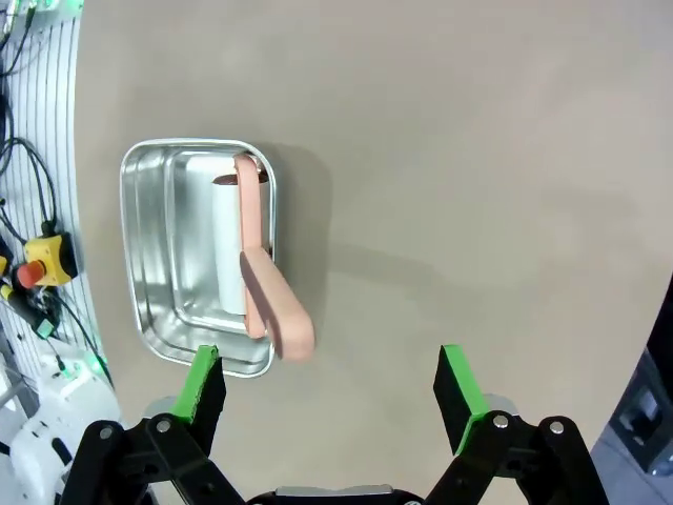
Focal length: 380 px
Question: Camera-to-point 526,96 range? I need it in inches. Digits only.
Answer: 9.4

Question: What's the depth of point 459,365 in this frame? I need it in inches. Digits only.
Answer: 4.7

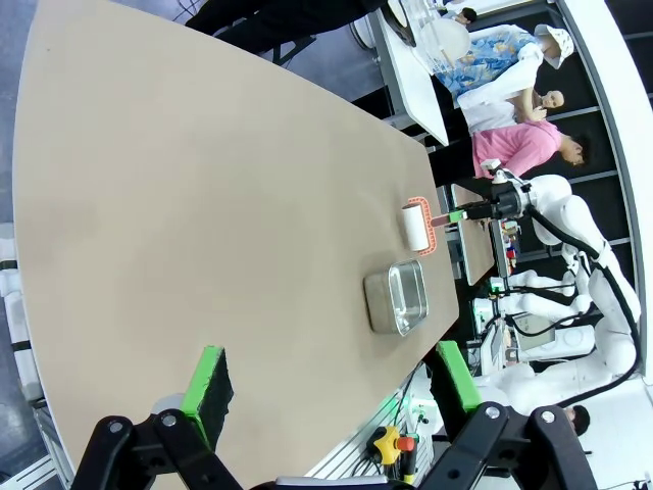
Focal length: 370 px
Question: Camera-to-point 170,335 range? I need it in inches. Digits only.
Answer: 12.5

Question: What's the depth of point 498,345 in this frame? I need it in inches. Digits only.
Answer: 92.3

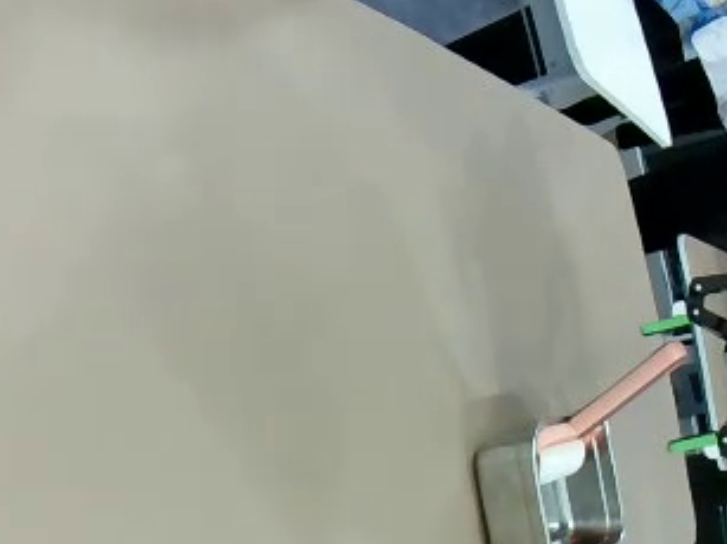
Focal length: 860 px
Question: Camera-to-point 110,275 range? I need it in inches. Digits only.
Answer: 15.4

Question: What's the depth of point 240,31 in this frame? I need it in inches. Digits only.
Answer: 20.7

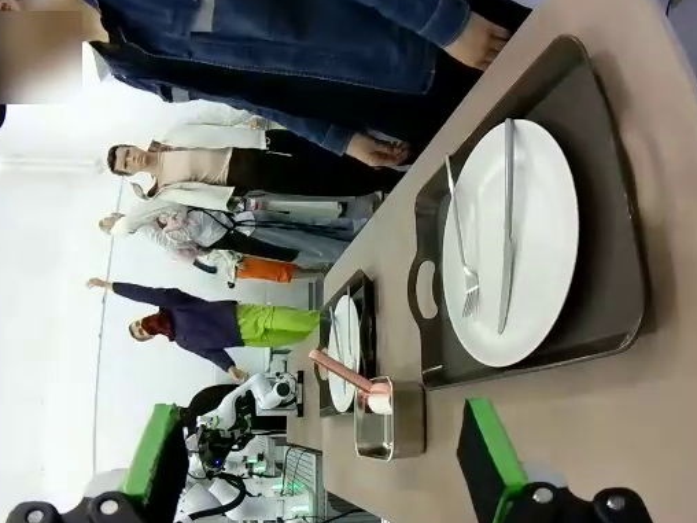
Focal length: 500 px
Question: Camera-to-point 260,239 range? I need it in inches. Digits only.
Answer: 121.3

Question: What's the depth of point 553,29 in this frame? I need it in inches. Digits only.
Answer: 18.0

